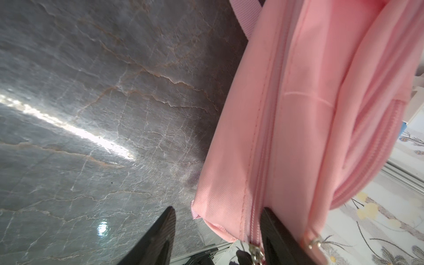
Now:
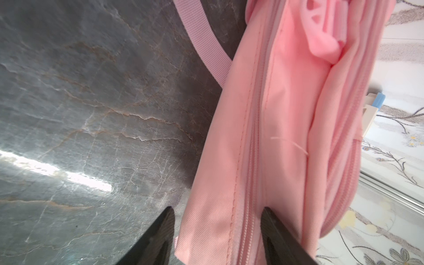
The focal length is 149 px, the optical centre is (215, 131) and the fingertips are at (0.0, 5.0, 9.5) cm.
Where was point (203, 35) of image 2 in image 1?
out of view
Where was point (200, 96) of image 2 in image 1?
[230, 63]
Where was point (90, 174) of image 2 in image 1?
[123, 134]
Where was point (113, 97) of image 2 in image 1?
[146, 54]
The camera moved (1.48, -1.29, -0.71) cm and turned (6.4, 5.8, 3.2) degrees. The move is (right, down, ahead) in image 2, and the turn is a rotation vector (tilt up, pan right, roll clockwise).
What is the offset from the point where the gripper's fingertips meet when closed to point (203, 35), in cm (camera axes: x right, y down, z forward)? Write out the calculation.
Match in image 1: out of view, so can't triangulate
Depth ≈ 14.9 cm
Right of the camera ≈ -1.2 cm
Down from the camera ≈ -9.1 cm
From the fingertips = (right, down, depth) - fingertips = (-1.2, -9.1, 14.9) - (0.0, 5.0, 9.5) = (-1.2, -14.1, 5.4) cm
If I closed now, would that point be between the fingertips? no
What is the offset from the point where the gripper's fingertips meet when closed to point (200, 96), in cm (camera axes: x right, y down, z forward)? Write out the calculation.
Match in image 1: (230, 63)
Lens distortion: small, but non-square pixels can throw off triangulation
Depth ≈ 18.0 cm
Right of the camera ≈ -1.8 cm
Down from the camera ≈ -4.0 cm
From the fingertips = (right, down, depth) - fingertips = (-1.8, -4.0, 18.0) - (0.0, 5.0, 9.5) = (-1.8, -9.0, 8.5) cm
If I closed now, would that point be between the fingertips? no
